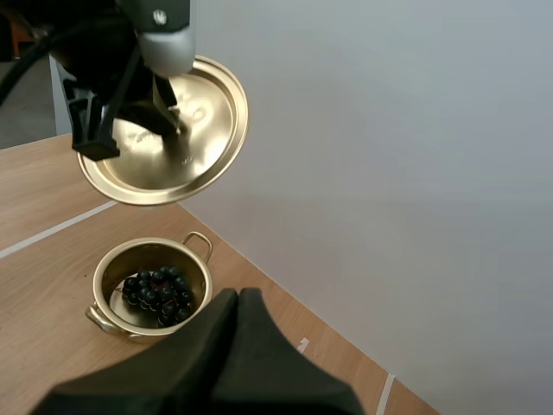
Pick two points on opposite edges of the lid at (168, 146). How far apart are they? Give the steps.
Actual span ≈ 16.4 cm
Endpoints: (106, 195), (242, 90)
Span in pixels = sqrt((242 - 106)^2 + (195 - 90)^2) = 172 px
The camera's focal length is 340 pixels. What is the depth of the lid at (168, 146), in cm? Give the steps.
Distance = focal length * actual span / span in pixels = 340 * 16.4 / 172 = 32.4 cm
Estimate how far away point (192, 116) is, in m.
0.333
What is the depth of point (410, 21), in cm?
36.3
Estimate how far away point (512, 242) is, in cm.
40.8
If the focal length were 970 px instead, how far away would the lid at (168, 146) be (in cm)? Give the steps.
Distance = focal length * actual span / span in pixels = 970 * 16.4 / 172 = 92.5 cm
